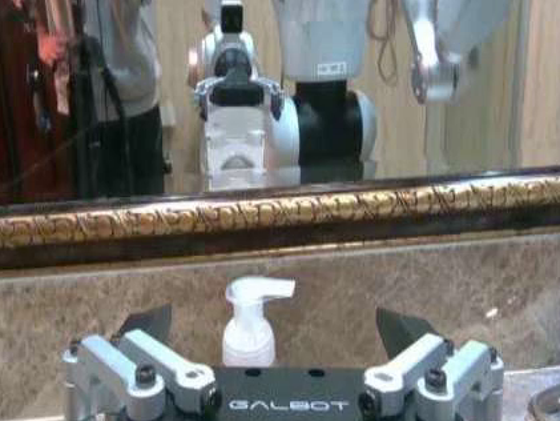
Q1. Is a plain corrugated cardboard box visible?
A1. no

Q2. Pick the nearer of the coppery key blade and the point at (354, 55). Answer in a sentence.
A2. No coppery key blade in view, so I can't say.

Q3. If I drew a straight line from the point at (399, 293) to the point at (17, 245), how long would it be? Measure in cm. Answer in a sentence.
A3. The actual distance between the point at (399, 293) and the point at (17, 245) is close to 26.3 cm.

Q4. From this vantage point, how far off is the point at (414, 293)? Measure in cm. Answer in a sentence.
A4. The range from the camera to the point at (414, 293) is 31.9 cm.

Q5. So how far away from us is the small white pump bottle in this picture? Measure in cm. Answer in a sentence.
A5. Along the camera's viewing axis, the small white pump bottle is 24.3 cm out.

